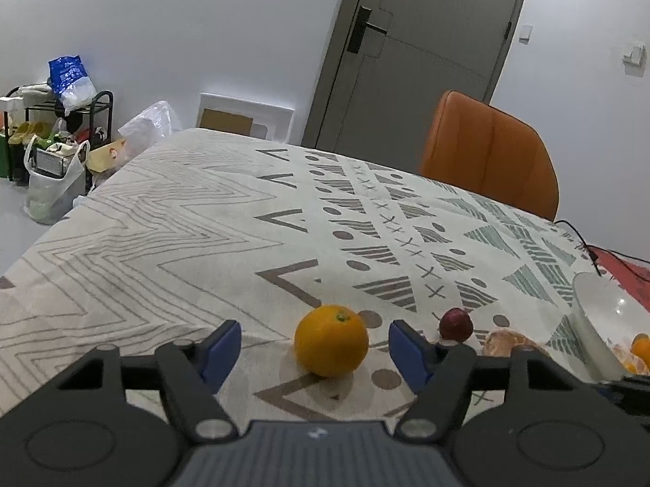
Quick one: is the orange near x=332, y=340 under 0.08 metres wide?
Yes

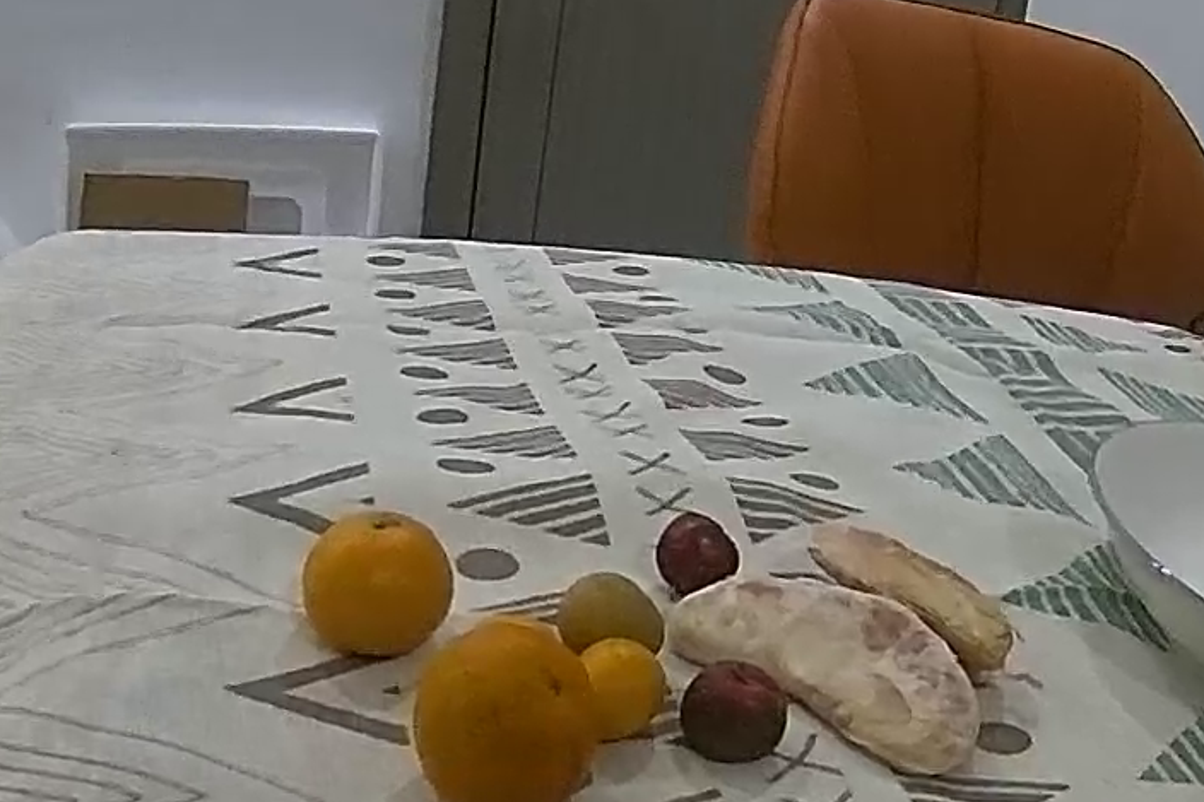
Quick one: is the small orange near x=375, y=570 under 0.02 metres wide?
No

